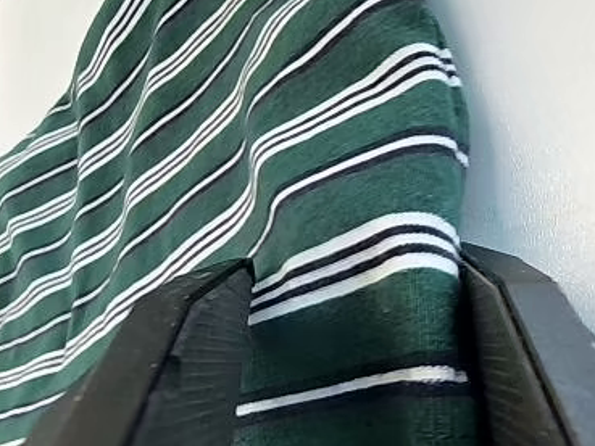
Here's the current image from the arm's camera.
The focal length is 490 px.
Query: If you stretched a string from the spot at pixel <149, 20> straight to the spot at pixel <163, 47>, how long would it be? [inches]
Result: 1.1 in
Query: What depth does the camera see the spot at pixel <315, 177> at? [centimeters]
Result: 10.8 cm
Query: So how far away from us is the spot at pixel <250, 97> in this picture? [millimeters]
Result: 144 mm
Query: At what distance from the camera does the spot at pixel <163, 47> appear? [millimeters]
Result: 209 mm
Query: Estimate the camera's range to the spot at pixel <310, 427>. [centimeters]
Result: 9.1 cm
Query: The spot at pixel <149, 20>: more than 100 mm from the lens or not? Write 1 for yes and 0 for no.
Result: 1
